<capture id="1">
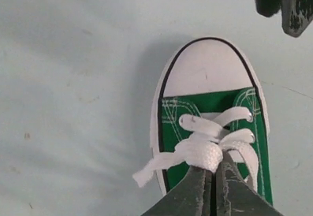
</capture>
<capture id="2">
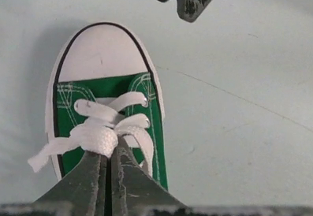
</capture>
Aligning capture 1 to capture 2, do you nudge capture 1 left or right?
left
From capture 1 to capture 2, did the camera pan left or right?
right
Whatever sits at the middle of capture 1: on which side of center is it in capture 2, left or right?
left
